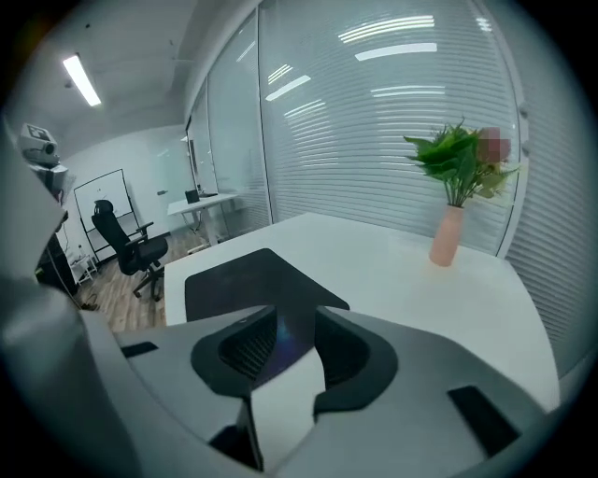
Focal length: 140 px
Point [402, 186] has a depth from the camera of 40.7 centimeters.
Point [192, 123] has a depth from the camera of 192.9 centimeters.
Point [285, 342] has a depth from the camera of 16.5 centimeters.
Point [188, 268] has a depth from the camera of 32.3 centimeters.
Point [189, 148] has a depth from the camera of 283.1 centimeters.
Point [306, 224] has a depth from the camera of 55.9 centimeters.
